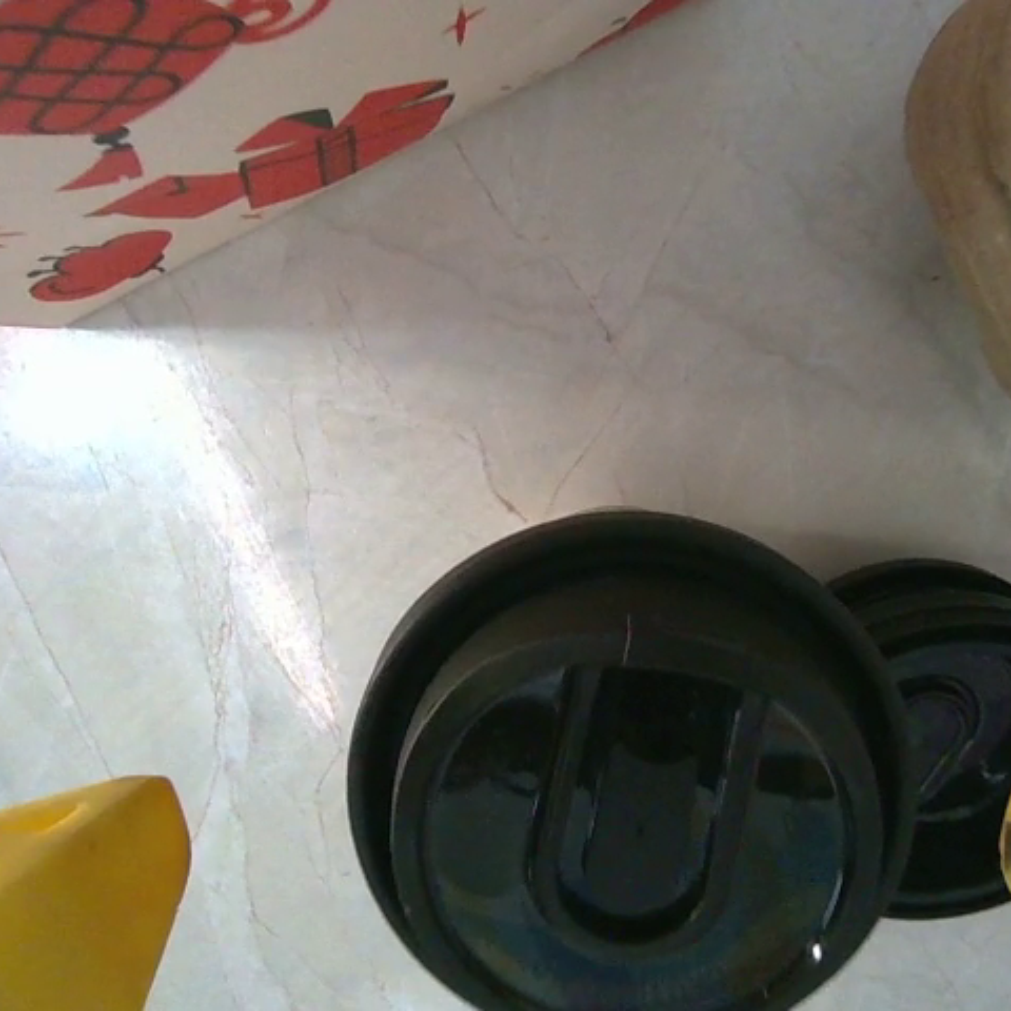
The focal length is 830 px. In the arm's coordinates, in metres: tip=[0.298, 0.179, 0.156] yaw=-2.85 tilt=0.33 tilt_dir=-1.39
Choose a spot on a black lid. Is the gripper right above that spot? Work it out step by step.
Black lid: pixel (630, 799)
Spot straight below the gripper: (589, 747)
Gap right in the picture: about 0.006 m
Gap up in the picture: about -0.007 m
Picture right, in the arm's axes = (cos(yaw), sin(yaw)) = (cos(-2.85), sin(-2.85)) = (-0.958, -0.287)
Picture up, in the arm's axes = (-sin(yaw), cos(yaw)) = (0.287, -0.958)
Move = gap right * picture right + gap up * picture up = 0.006 * (-0.958, -0.287) + (-0.007) * (0.287, -0.958) = (-0.008, 0.005) m
Target = tip + move = (0.298, 0.179) + (-0.008, 0.005) = (0.290, 0.184) m
Length of the move = sqrt((-0.008)^2 + 0.005^2) = 0.009 m
Lined up (within 0.02 m)? 0.009 < 0.02, so yes
